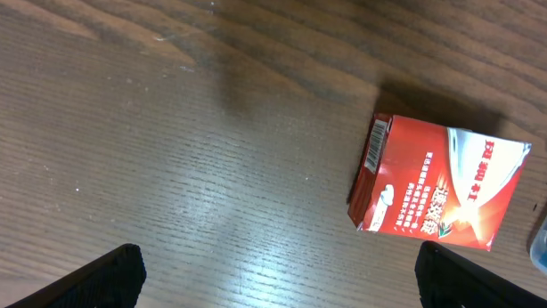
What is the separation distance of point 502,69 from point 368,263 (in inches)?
6.26

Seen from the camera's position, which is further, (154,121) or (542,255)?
(542,255)

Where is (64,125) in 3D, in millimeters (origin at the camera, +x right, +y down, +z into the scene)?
(-137, -18, 188)

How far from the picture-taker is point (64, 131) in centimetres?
18.9

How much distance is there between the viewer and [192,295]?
0.721 ft

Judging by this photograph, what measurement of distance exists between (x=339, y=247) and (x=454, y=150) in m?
0.102

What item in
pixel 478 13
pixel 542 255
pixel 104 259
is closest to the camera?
pixel 104 259

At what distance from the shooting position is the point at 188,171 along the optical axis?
0.197 meters

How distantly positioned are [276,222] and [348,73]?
0.367 feet

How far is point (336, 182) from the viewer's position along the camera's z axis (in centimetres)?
20.0

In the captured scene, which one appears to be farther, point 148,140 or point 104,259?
point 148,140

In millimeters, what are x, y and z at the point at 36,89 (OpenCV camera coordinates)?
(-151, -41, 182)

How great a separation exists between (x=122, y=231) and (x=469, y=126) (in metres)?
0.251

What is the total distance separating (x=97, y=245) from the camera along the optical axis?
20.9cm

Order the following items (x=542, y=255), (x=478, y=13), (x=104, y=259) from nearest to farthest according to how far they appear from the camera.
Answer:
1. (x=104, y=259)
2. (x=478, y=13)
3. (x=542, y=255)

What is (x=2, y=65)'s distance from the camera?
178 millimetres

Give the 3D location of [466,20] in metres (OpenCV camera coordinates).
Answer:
(0.118, -0.082, 0.176)

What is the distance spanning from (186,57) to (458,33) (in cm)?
16.9

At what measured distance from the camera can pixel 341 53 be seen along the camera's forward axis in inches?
7.08

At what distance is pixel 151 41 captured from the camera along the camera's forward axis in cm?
17.6

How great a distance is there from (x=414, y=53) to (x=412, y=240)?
5.17 inches

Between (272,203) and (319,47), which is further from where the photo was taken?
(272,203)

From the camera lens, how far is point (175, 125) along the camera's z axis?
0.621 ft
